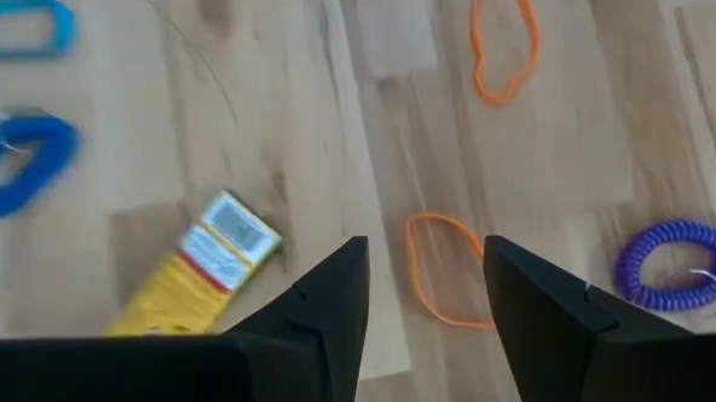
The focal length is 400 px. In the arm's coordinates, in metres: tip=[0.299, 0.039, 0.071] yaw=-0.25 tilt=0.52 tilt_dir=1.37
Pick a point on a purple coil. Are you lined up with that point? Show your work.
Purple coil: at (666, 299)
Going straight down, the gripper lands at: (423, 247)
Offset right in the picture ≈ 0.118 m
Offset up in the picture ≈ -0.026 m
Picture right, in the arm's axes = (cos(yaw), sin(yaw)) = (cos(-0.25), sin(-0.25)) = (0.969, -0.247)
Picture up, in the arm's axes = (-sin(yaw), cos(yaw)) = (0.247, 0.969)
Move = offset right * picture right + offset up * picture up = 0.118 * (0.969, -0.247) + (-0.026) * (0.247, 0.969) = (0.108, -0.054) m
Goal = tip + move = (0.299, 0.039) + (0.108, -0.054) = (0.407, -0.015) m
Length of the move = sqrt(0.108^2 + (-0.054)^2) = 0.121 m
Lined up (within 0.02 m)? 0.121 >= 0.02, so no
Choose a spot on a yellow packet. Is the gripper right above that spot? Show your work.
Yellow packet: at (230, 241)
Going straight down, the gripper lands at: (423, 247)
Offset right in the picture ≈ -0.088 m
Offset up in the picture ≈ 0.002 m
Picture right, in the arm's axes = (cos(yaw), sin(yaw)) = (cos(-0.25), sin(-0.25)) = (0.969, -0.247)
Picture up, in the arm's axes = (-sin(yaw), cos(yaw)) = (0.247, 0.969)
Move = offset right * picture right + offset up * picture up = -0.088 * (0.969, -0.247) + 0.002 * (0.247, 0.969) = (-0.085, 0.024) m
Goal = tip + move = (0.299, 0.039) + (-0.085, 0.024) = (0.214, 0.063) m
Length of the move = sqrt((-0.085)^2 + 0.024^2) = 0.088 m
Lined up (within 0.02 m)? 0.088 >= 0.02, so no
